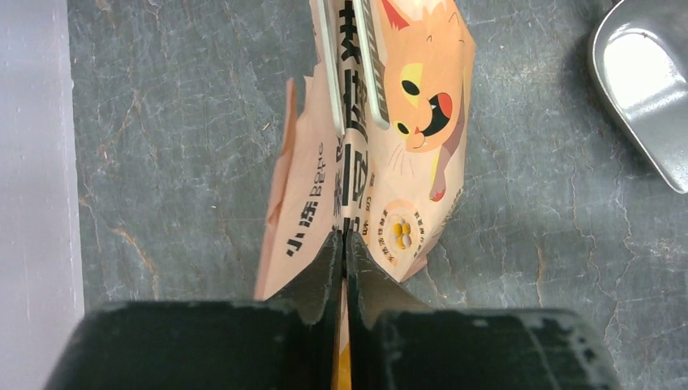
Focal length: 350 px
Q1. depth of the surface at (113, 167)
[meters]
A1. 0.415 m

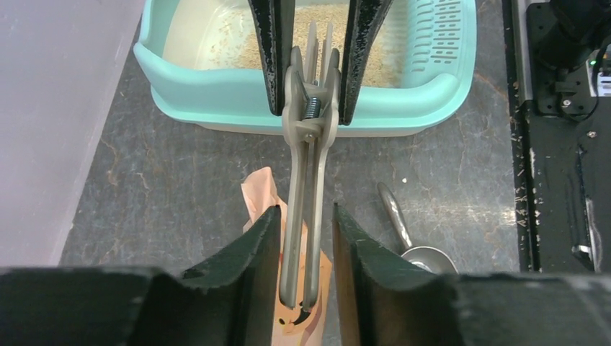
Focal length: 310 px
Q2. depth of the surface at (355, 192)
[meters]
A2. 0.471 m

